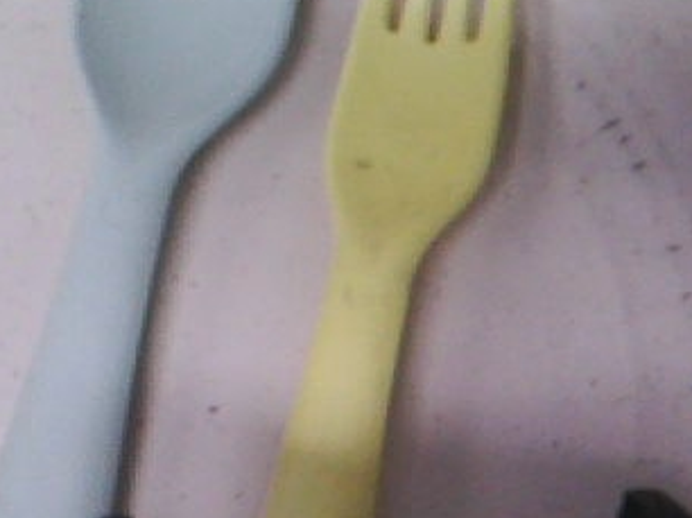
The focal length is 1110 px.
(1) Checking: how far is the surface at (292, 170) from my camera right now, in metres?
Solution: 0.168m
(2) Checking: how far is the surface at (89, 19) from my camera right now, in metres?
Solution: 0.169m
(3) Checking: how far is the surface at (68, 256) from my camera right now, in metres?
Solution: 0.164m
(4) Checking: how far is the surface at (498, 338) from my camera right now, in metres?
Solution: 0.167m
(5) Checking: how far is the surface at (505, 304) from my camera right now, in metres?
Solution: 0.167m
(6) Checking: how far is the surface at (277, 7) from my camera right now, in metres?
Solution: 0.164m
